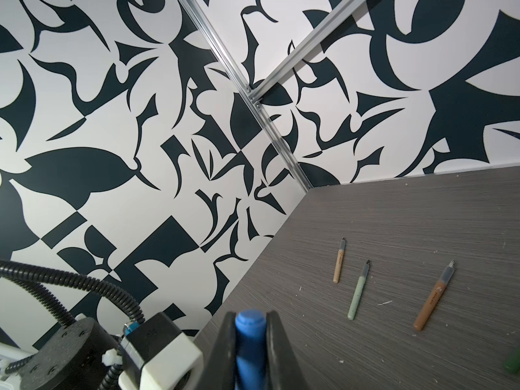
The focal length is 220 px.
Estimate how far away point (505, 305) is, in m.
0.277
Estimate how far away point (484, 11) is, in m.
0.349
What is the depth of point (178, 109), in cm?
70.9
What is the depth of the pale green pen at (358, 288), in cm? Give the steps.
Actual span ≈ 12.0 cm
Edges: (349, 319), (368, 260)
Apparent span = √((368 - 349)² + (319 - 260)²) = 62 px
Depth = focal length · actual span / apparent span = 220 · 12.0 / 62 = 42.6 cm
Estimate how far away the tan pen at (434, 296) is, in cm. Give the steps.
Actual span ≈ 12.1 cm
Edges: (416, 330), (454, 261)
Apparent span = √((454 - 416)² + (330 - 261)²) = 79 px
Depth = focal length · actual span / apparent span = 220 · 12.1 / 79 = 33.7 cm
